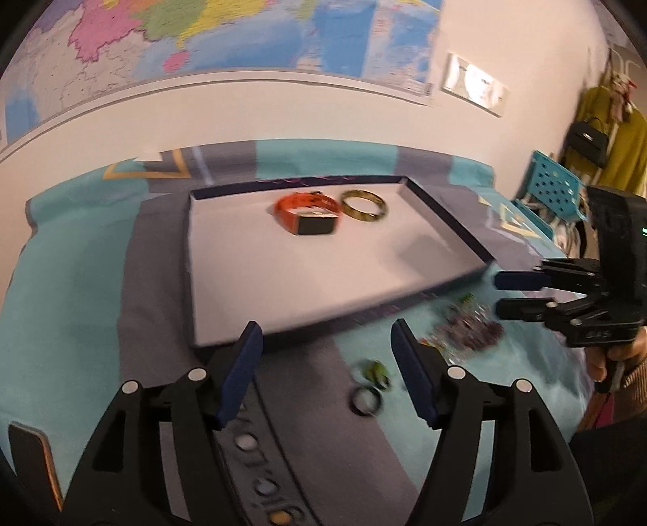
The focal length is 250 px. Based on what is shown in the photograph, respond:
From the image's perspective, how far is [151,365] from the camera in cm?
13.0

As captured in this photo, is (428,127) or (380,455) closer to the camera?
(380,455)

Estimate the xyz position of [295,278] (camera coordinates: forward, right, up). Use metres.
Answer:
(0.210, -0.025, -0.015)

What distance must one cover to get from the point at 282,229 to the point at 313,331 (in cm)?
12.9

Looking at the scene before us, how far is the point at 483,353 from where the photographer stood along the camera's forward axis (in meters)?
0.18

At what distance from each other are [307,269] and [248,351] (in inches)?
5.08

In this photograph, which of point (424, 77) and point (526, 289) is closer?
point (526, 289)

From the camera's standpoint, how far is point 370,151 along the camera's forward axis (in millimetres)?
397

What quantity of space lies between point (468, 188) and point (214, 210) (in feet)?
1.57

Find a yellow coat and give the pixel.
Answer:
(618, 137)

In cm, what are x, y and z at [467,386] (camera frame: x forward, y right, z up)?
(6.4, 4.6, -4.1)

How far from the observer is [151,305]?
16.2 cm

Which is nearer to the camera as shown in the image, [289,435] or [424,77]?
[289,435]

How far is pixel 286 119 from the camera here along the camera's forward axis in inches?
12.79

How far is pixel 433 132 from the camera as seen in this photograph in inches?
16.89

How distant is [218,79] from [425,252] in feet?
1.14

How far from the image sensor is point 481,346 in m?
0.18

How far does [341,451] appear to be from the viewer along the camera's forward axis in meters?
0.12
